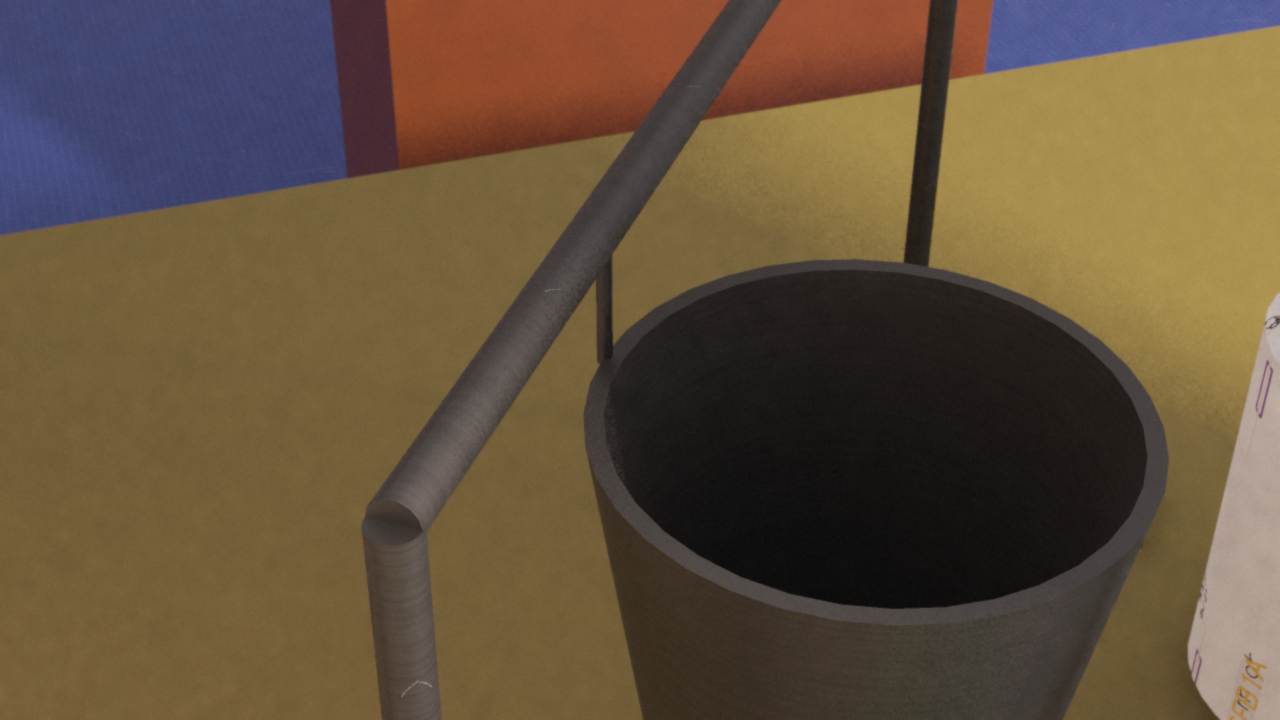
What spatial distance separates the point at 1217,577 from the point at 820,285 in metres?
0.25

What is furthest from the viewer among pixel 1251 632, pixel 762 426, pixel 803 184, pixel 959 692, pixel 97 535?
pixel 803 184

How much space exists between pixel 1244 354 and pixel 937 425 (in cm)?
38.6

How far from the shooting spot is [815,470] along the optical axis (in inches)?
13.12

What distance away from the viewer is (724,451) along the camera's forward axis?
1.066 ft

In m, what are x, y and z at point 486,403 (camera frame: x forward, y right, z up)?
(0.244, -0.019, -0.005)

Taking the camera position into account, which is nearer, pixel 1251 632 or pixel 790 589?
pixel 790 589

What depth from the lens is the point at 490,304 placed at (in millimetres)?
699

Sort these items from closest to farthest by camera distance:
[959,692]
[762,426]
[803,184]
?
[959,692] → [762,426] → [803,184]

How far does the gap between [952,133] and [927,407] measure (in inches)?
19.25

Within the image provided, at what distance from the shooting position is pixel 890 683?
26.1cm

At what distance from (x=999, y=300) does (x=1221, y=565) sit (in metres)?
0.24

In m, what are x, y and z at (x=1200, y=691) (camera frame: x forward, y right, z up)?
(0.541, 0.154, -0.091)

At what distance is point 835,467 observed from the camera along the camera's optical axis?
1.094 ft

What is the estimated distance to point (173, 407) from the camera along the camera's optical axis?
651mm

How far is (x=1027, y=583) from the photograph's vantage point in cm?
32.0

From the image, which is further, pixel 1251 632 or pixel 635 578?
pixel 1251 632

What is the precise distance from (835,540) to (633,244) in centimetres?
39.9

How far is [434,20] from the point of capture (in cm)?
141.3

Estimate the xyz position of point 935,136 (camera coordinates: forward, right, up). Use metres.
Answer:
(0.552, 0.083, 0.063)

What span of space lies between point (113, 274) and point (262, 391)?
9.5cm

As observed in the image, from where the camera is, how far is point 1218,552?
1.713 ft

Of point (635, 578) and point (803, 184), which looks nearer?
point (635, 578)
